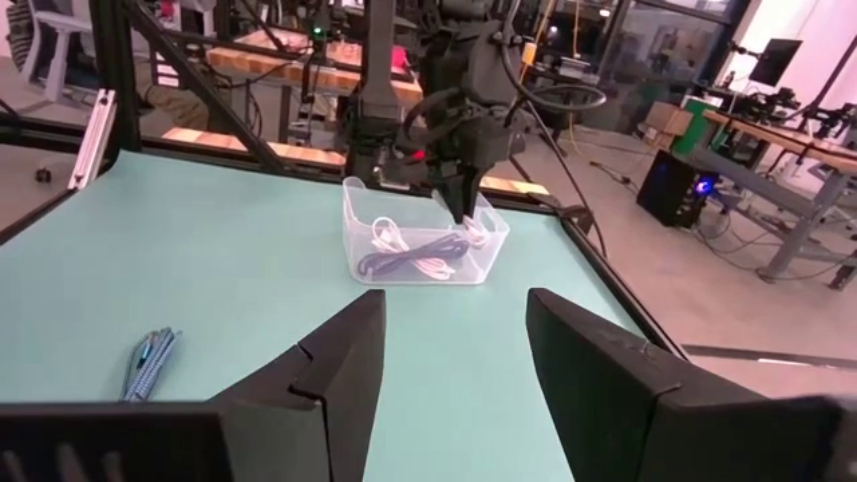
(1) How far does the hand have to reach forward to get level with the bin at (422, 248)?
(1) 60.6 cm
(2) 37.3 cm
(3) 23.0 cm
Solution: 2
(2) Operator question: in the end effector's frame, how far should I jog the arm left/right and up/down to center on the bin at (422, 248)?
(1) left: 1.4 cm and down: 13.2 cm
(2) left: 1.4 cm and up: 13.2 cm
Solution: 1
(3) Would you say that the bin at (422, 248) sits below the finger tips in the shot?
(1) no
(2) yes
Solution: 1
